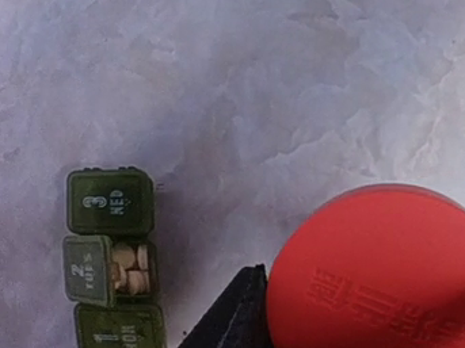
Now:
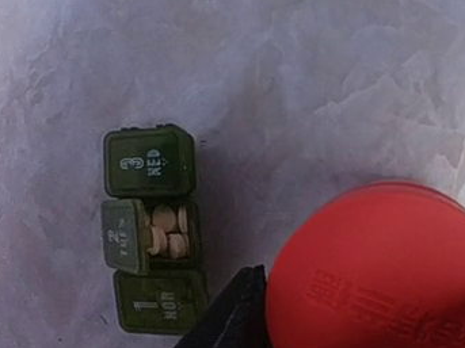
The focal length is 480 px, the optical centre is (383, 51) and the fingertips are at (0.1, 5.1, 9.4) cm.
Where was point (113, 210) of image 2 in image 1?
[77, 245]
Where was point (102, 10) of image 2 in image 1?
[63, 51]
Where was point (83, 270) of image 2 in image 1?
[38, 303]
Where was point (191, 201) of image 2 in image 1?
[149, 240]
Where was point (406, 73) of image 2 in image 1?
[349, 129]
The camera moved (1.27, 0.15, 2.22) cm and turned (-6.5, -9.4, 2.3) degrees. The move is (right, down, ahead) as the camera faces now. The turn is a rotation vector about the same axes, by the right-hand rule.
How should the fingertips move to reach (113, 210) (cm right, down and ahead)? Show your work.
Same point in image 1: (77, 245)
Lens distortion: too large to triangulate
Depth ≈ 16.2 cm
Right of the camera ≈ -10.7 cm
Down from the camera ≈ 6.3 cm
Offset = (right, down, depth) - fingertips = (-10.7, 6.3, 16.2) - (0.1, 5.1, 9.4) = (-10.8, 1.2, 6.8) cm
Between the fingers? no
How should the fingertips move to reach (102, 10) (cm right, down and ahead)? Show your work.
Same point in image 1: (63, 51)
Lens distortion: too large to triangulate
Depth ≈ 22.2 cm
Right of the camera ≈ -14.8 cm
Down from the camera ≈ -2.2 cm
Offset = (right, down, depth) - fingertips = (-14.8, -2.2, 22.2) - (0.1, 5.1, 9.4) = (-14.9, -7.3, 12.8) cm
Between the fingers? no
